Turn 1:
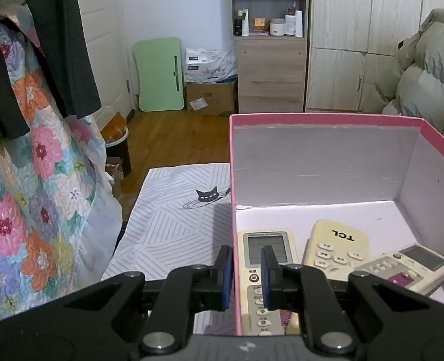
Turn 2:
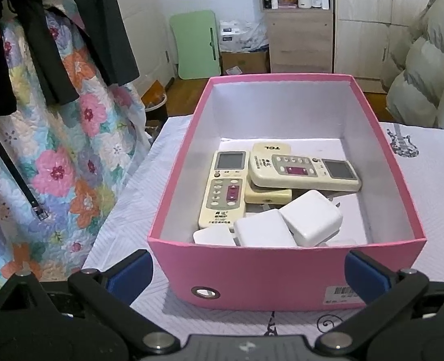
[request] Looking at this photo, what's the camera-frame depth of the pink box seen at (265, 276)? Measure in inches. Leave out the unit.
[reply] 8.6
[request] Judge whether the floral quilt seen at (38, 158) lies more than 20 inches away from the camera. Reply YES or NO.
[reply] YES
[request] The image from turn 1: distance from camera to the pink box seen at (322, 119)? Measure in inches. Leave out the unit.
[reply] 10.5
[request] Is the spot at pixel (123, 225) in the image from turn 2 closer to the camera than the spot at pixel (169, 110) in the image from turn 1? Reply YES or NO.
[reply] YES
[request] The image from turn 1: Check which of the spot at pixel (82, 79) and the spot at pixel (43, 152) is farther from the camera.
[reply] spot at pixel (43, 152)
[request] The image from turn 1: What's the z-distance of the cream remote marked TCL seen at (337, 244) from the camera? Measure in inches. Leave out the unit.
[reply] 9.5
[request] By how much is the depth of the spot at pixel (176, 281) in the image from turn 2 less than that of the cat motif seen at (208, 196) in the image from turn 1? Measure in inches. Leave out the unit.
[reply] 4.0
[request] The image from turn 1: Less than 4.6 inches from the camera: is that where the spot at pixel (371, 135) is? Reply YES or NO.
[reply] NO
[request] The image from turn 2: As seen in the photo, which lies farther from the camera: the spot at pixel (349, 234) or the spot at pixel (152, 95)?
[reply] spot at pixel (152, 95)
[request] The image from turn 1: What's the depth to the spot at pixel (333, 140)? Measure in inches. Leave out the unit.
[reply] 10.9
